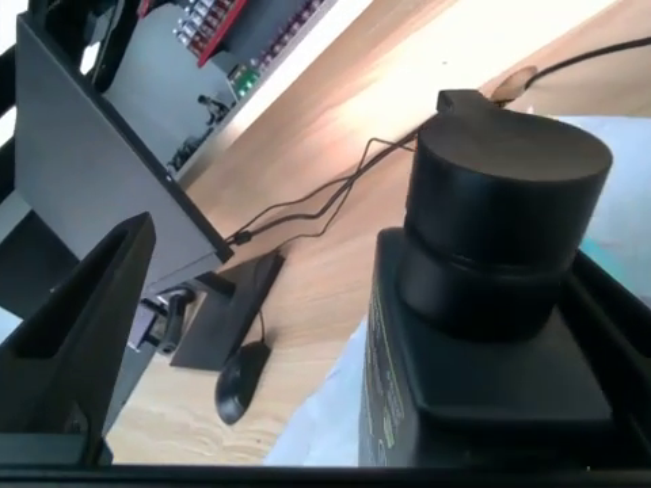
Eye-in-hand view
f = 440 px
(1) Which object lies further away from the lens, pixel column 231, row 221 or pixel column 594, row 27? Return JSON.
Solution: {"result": "pixel column 231, row 221"}
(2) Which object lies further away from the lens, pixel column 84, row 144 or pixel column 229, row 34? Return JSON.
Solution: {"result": "pixel column 229, row 34"}
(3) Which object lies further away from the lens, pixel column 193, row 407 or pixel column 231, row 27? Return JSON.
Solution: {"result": "pixel column 231, row 27"}
